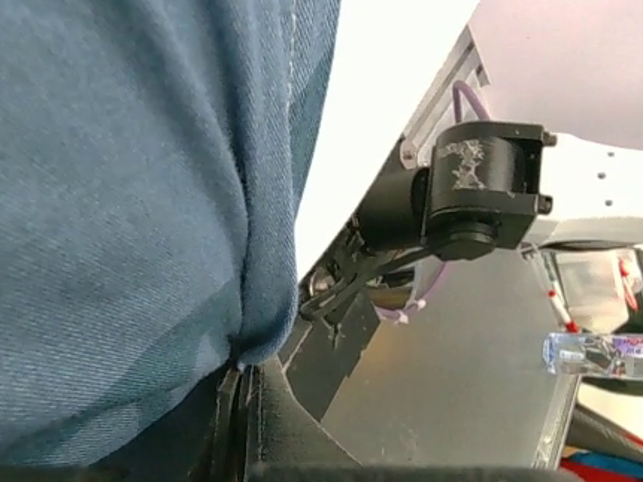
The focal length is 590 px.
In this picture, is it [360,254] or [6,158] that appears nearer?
[6,158]

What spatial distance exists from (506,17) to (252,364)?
24.77 inches

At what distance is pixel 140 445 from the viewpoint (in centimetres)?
8.2

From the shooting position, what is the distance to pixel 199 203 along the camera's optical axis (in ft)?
0.300

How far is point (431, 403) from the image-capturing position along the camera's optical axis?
56.4 centimetres

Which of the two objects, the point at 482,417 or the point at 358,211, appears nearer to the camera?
the point at 358,211

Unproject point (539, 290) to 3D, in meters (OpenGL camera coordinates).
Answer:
(0.293, -0.068, -0.812)

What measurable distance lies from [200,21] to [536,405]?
2.606 ft

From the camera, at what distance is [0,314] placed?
0.070 meters

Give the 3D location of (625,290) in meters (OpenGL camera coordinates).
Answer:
(0.442, -0.073, -0.882)

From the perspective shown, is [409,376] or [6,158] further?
[409,376]

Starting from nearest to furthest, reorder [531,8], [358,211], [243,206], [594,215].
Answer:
[243,206]
[594,215]
[358,211]
[531,8]

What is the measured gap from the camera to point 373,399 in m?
0.491

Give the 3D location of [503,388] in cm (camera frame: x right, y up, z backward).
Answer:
(21.6, -17.6, -70.0)

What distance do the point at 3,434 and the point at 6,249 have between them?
25mm

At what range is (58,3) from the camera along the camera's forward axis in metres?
0.071

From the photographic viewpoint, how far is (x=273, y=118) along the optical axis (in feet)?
0.320

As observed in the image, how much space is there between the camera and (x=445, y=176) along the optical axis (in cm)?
40.1

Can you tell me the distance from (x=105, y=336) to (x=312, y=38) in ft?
0.198

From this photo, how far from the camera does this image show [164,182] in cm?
8.6

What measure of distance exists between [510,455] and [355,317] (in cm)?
35.7

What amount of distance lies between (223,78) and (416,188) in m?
0.358

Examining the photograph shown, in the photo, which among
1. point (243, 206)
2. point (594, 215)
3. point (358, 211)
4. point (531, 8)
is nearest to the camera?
point (243, 206)
